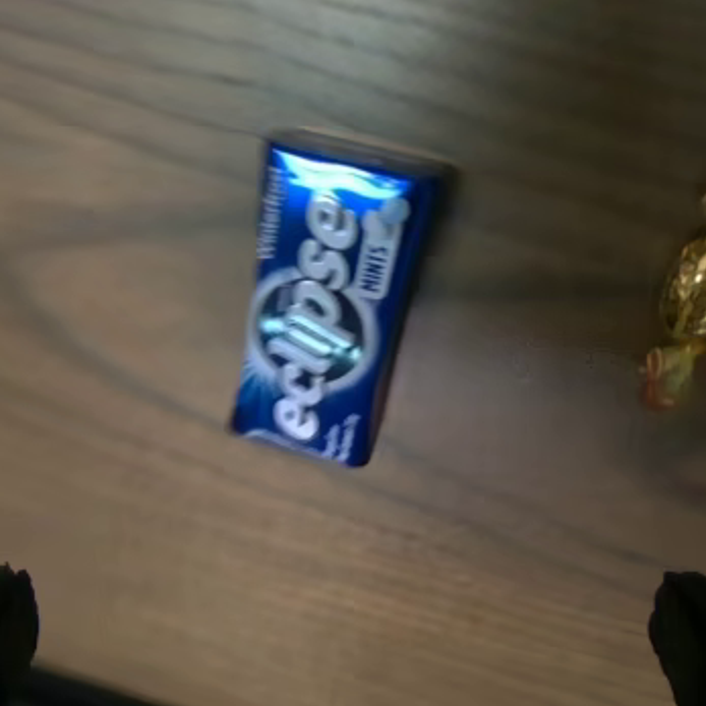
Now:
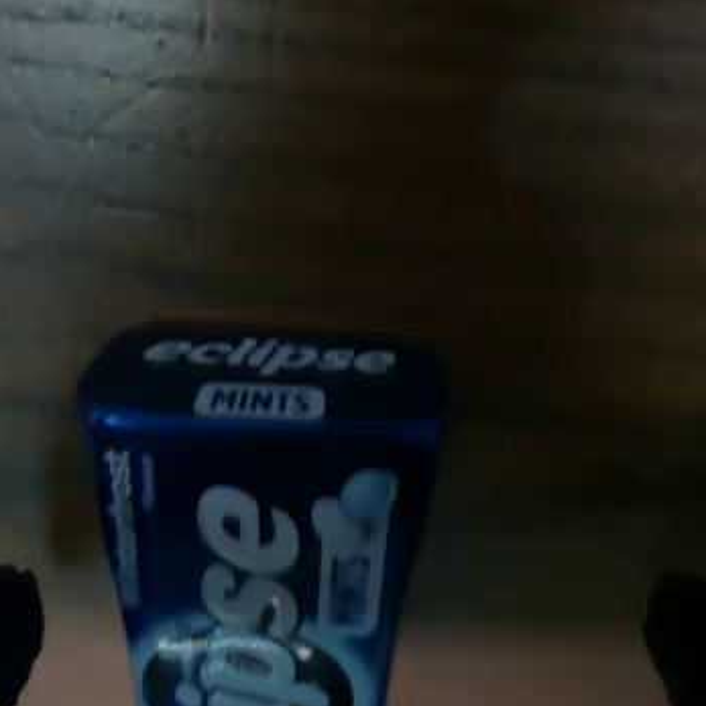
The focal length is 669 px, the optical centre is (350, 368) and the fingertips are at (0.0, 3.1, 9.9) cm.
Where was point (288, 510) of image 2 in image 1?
[353, 213]
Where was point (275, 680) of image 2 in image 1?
[326, 321]
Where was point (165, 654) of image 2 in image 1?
[272, 290]
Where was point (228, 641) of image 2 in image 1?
[307, 289]
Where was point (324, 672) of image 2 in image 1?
[352, 321]
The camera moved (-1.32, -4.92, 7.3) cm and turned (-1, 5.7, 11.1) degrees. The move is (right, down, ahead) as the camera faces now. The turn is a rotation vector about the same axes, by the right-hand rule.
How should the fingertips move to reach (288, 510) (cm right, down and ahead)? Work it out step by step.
Same point in image 1: (353, 213)
Lens distortion: small
Corrected for the turn = (353, 213) rotated by (1, -5.7, -11.1) degrees = (255, 208)
Parallax in y = 208 - 510 = -302 px
Pixels from centre = 208 - 368 = -160 px
Depth = (focal length * move down - pixels from centre * move ahead) / parallax = (669 * (-4.92) - (-160) * 7.3) / (-302) = (-3291.48 - (-1168)) / (-302) = -2123.48 / (-302) = 7.0 cm
Right of the camera = (x - centre x) * depth / focal length = (288 - 350) * 7.0 / 669 = -0.6 cm
Down from the camera = (y - centre y) * depth / focal length = (510 - 368) * 7.0 / 669 = 1.5 cm
From the fingertips = (right, down, depth) - fingertips = (-0.6, 1.5, 7.0) - (0.0, 3.1, 9.9) = (-0.6, -1.6, -2.9) cm
Is that point where the fingertips would close? no
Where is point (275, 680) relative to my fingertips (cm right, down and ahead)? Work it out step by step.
Same point in image 1: (326, 321)
Lens distortion: small
Corrected for the turn = (326, 321) rotated by (1, -5.7, -11.1) degrees = (249, 321)
Parallax in y = 321 - 680 = -359 px
Pixels from centre = 321 - 368 = -47 px
Depth = (focal length * move down - pixels from centre * move ahead) / parallax = (669 * (-4.92) - (-47) * 7.3) / (-359) = (-3291.48 - (-343.1)) / (-359) = -2948.38 / (-359) = 8.2 cm
Right of the camera = (x - centre x) * depth / focal length = (275 - 350) * 8.2 / 669 = -0.9 cm
Down from the camera = (y - centre y) * depth / focal length = (680 - 368) * 8.2 / 669 = 3.8 cm
From the fingertips = (right, down, depth) - fingertips = (-0.9, 3.8, 8.2) - (0.0, 3.1, 9.9) = (-0.9, 0.7, -1.7) cm
Is that point where the fingertips would close? yes
